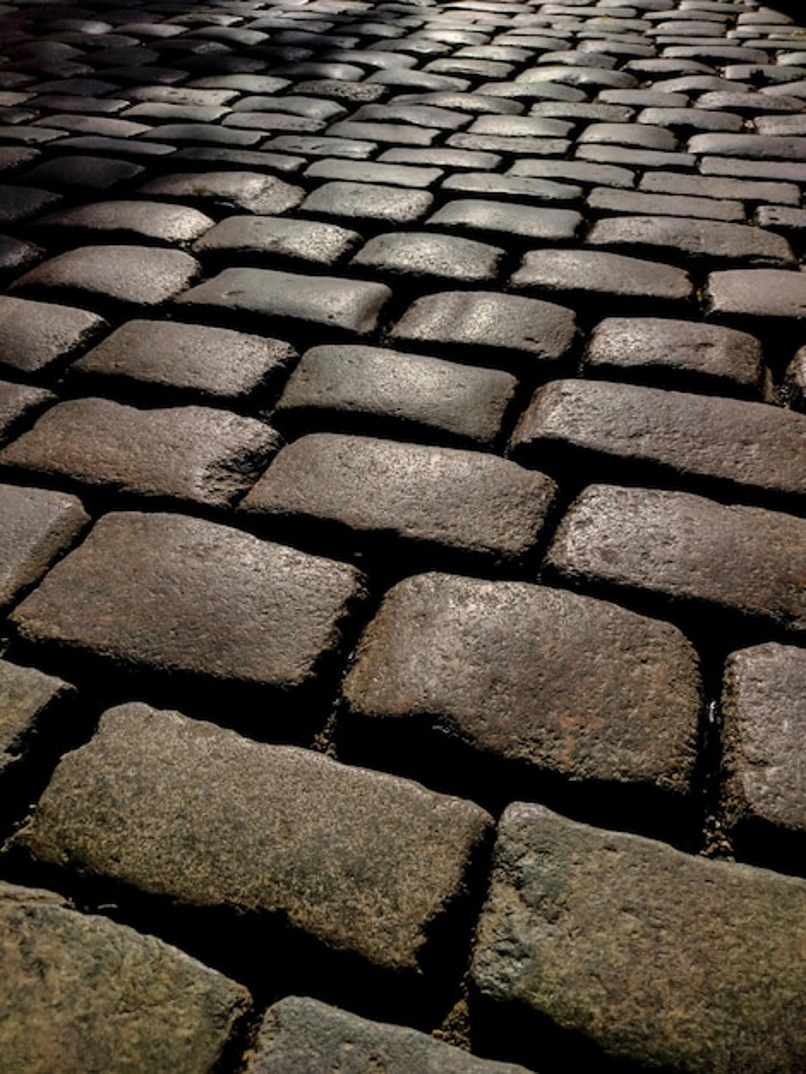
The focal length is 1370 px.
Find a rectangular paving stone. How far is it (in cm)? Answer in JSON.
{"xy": [261, 831], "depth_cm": 64.7}
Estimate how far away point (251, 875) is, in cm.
63.0
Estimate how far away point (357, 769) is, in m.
0.677
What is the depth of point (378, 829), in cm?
64.7
